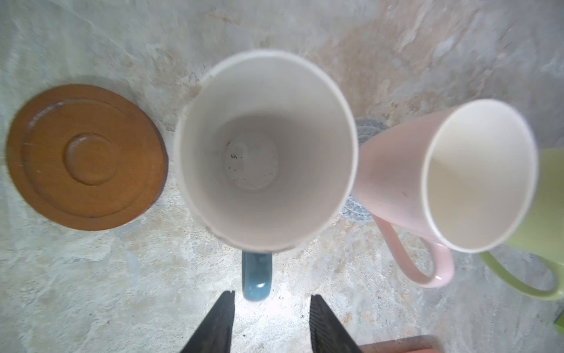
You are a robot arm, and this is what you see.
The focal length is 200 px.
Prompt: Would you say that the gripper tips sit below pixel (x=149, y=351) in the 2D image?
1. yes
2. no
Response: 2. no

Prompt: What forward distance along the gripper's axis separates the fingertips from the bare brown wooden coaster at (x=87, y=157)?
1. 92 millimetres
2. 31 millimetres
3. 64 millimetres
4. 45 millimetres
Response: 1. 92 millimetres

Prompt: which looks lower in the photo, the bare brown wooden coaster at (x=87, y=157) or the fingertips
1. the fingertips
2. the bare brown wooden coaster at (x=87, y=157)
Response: 1. the fingertips

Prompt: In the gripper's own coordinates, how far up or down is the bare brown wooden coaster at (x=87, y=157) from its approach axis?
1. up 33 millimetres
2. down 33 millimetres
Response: 1. up 33 millimetres

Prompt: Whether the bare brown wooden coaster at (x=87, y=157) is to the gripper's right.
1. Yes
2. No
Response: 2. No

